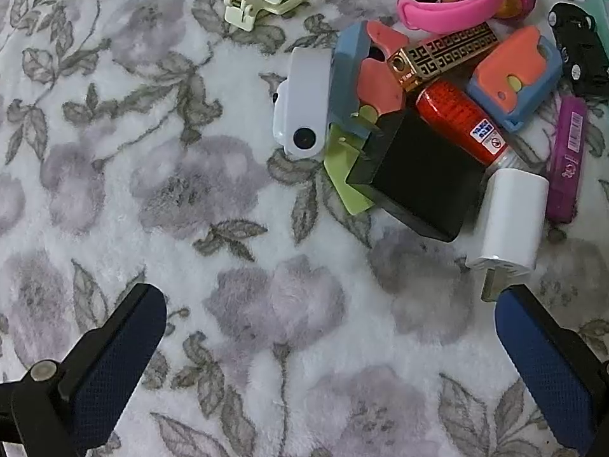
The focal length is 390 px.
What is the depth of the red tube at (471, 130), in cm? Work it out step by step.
Physical size ≈ 5.3 cm
Opposite edges: (424, 88), (500, 157)
Size in pixels = √((500 - 424)² + (157 - 88)²) = 103 px
Depth = focal length × physical size / size in pixels = 390 × 5.3 / 103 = 20.1 cm
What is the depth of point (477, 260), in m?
0.164
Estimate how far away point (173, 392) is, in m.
0.166
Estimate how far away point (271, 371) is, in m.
0.171
